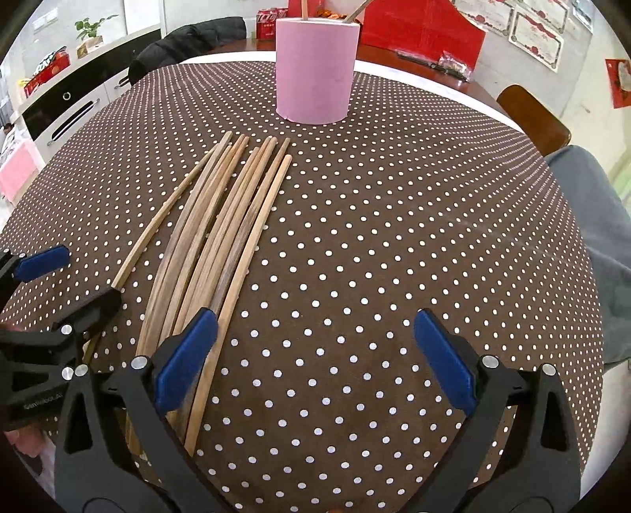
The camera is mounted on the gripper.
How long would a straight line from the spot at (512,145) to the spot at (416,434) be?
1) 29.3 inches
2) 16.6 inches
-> 2
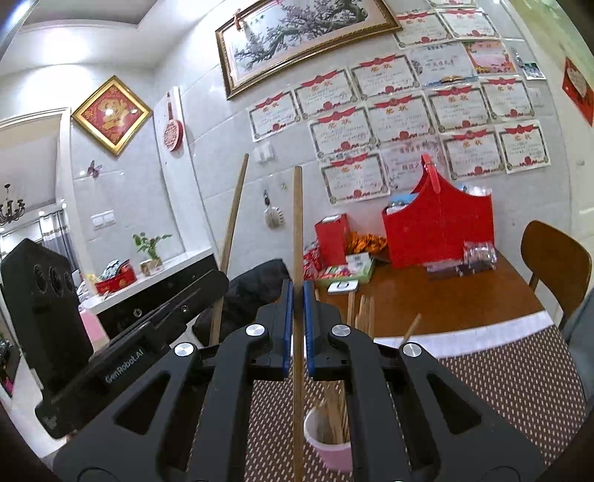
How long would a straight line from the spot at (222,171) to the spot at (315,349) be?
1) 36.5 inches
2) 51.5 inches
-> 2
